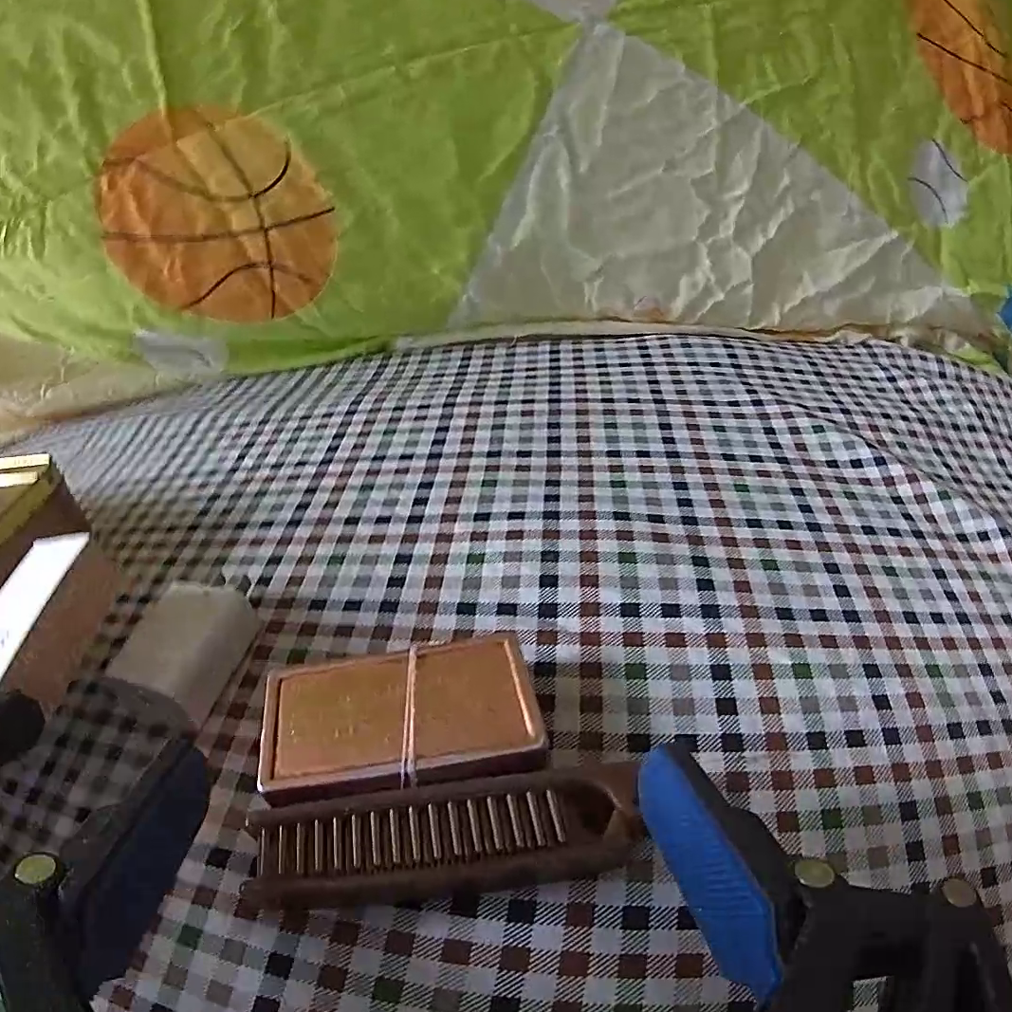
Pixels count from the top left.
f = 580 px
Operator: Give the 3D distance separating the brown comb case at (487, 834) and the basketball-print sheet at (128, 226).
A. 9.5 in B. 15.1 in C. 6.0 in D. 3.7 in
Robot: B
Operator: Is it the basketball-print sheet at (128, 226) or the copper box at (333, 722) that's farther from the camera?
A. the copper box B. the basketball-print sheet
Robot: B
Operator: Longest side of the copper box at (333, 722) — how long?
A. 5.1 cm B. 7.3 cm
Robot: B
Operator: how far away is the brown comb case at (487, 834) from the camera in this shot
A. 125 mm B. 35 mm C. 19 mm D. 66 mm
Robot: A
